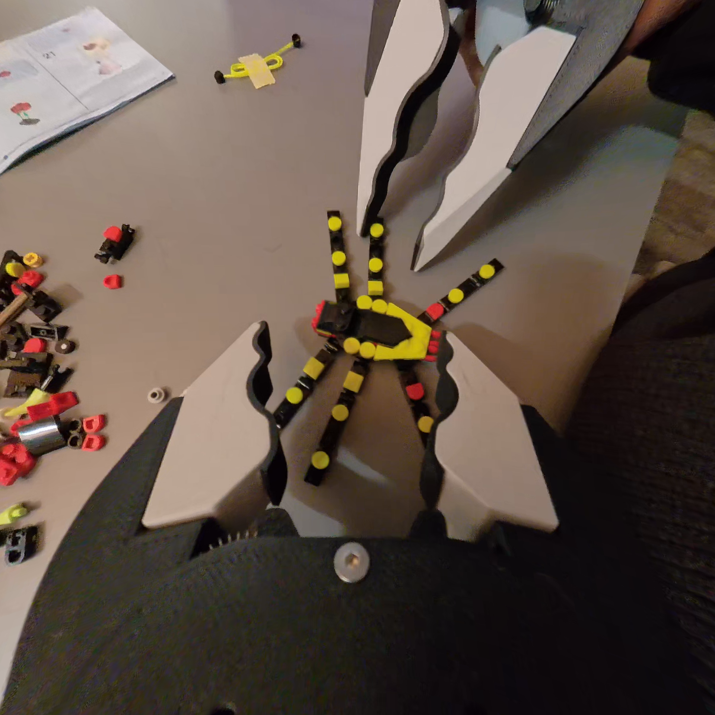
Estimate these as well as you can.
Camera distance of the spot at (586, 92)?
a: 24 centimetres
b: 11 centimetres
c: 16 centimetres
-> b: 11 centimetres
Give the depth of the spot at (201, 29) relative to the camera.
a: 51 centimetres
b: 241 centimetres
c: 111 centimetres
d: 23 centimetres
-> d: 23 centimetres
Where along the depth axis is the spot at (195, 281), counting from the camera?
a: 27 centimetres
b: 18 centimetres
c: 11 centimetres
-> b: 18 centimetres
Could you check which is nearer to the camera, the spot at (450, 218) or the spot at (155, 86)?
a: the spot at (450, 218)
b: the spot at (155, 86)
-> a: the spot at (450, 218)
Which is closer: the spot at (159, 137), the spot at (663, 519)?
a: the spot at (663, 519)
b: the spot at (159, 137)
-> a: the spot at (663, 519)
